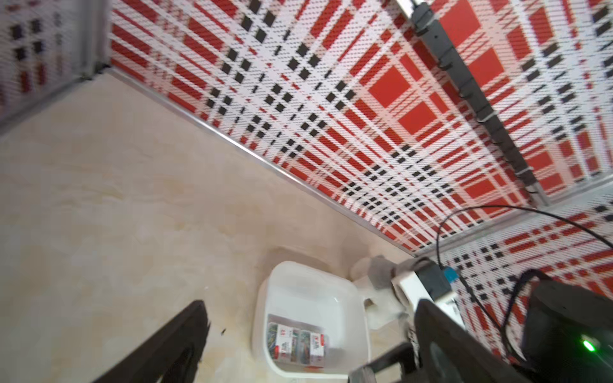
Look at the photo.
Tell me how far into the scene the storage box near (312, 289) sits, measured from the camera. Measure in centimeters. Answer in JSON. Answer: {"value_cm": 47.9}
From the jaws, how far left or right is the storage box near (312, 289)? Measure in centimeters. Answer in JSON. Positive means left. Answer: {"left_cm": -0.5}
